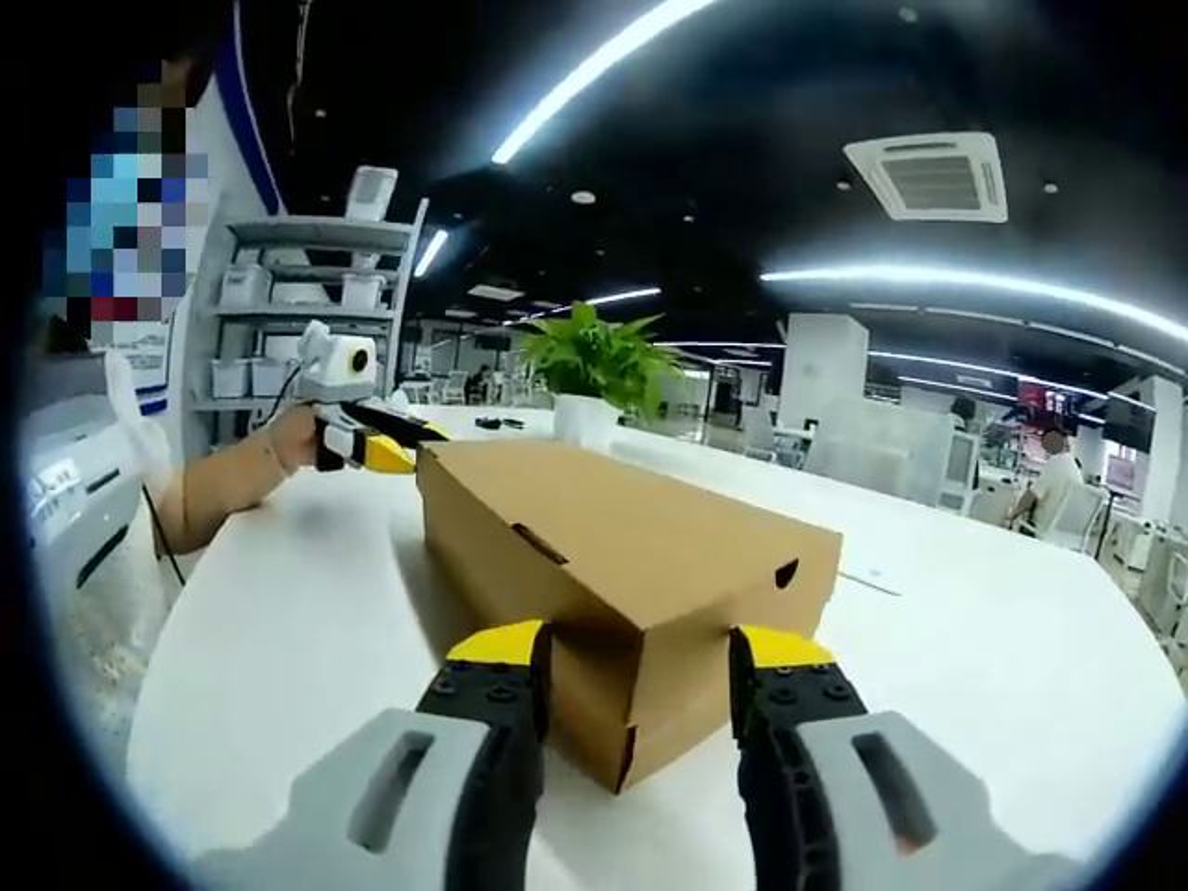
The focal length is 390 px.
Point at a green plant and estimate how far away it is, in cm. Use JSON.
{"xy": [583, 353], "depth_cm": 79.9}
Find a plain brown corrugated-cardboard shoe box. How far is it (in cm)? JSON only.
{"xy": [641, 565], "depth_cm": 13.2}
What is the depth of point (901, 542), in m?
0.462
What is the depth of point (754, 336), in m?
5.318
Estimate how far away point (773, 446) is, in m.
3.432
